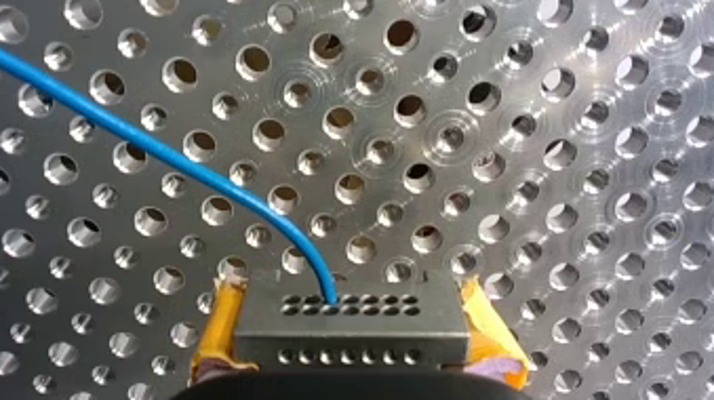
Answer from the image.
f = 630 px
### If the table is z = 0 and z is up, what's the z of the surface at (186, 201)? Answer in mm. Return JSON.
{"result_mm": 0}

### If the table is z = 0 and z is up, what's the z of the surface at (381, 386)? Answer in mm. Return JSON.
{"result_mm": 106}

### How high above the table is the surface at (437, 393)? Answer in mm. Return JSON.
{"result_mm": 107}

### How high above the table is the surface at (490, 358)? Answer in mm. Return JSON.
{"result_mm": 80}

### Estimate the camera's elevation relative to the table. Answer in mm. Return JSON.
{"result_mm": 174}

